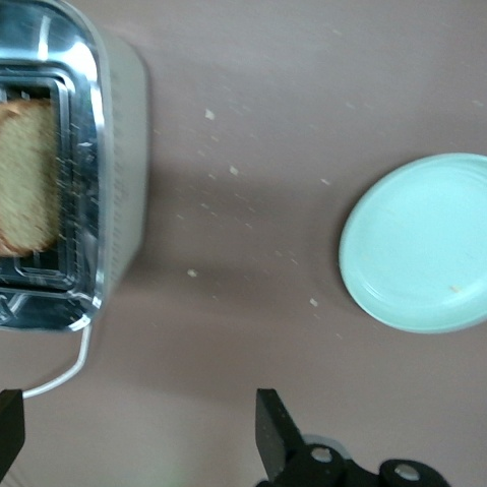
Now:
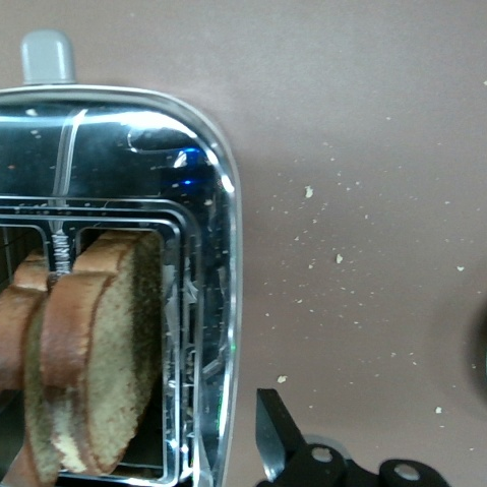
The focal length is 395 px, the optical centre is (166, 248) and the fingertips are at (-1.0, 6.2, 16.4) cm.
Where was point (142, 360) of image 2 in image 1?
[49, 199]
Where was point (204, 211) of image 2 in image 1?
[80, 73]
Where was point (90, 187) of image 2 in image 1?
[6, 53]
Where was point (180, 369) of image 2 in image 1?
[69, 188]
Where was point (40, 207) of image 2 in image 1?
out of view
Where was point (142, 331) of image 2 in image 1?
[49, 178]
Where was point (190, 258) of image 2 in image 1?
[74, 107]
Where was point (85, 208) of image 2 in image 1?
[6, 71]
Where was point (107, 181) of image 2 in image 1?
[16, 48]
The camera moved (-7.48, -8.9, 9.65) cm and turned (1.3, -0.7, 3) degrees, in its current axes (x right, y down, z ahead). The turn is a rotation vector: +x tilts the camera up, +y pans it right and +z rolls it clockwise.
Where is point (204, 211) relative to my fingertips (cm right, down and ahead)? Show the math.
Match in image 1: (80, 73)
Lens distortion: small
With the camera's turn undone = (80, 73) rotated by (-1.3, 0.7, -3) degrees = (77, 89)
Disparity in x = 77 - 204 = -127 px
Pixels from centre = 77 - 166 = -89 px
Depth = (focal length * move right - pixels from centre * move ahead) / disparity = (395 * (-7.48) - (-89) * 9.65) / (-127) = (-2954.6 - (-858.85)) / (-127) = -2095.75 / (-127) = 16.5 cm
Right of the camera = (x - centre x) * depth / focal length = (204 - 166) * 16.5 / 395 = 1.6 cm
Down from the camera = (y - centre y) * depth / focal length = (211 - 248) * 16.5 / 395 = -1.5 cm
Offset = (right, down, depth) - fingertips = (1.6, -1.5, 16.5) - (-1.0, 6.2, 16.4) = (2.6, -7.7, 0.1) cm
Would closing now pinch that exact spot? no
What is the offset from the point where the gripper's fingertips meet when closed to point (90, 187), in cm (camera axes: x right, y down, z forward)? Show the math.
Match in image 1: (6, 53)
Lens distortion: small
With the camera's turn undone = (6, 53) rotated by (-1.3, 0.7, -3) degrees = (4, 73)
Disparity in y = 73 - 187 = -114 px
Pixels from centre = 73 - 248 = -175 px
Depth = (focal length * move down - pixels from centre * move ahead) / disparity = (395 * (-8.9) - (-175) * 9.65) / (-114) = (-3515.5 - (-1688.75)) / (-114) = -1826.75 / (-114) = 16.0 cm
Right of the camera = (x - centre x) * depth / focal length = (90 - 166) * 16.0 / 395 = -3.1 cm
Down from the camera = (y - centre y) * depth / focal length = (187 - 248) * 16.0 / 395 = -2.5 cm
Offset = (right, down, depth) - fingertips = (-3.1, -2.5, 16.0) - (-1.0, 6.2, 16.4) = (-2.1, -8.7, -0.4) cm
Would closing now pinch that exact spot? no
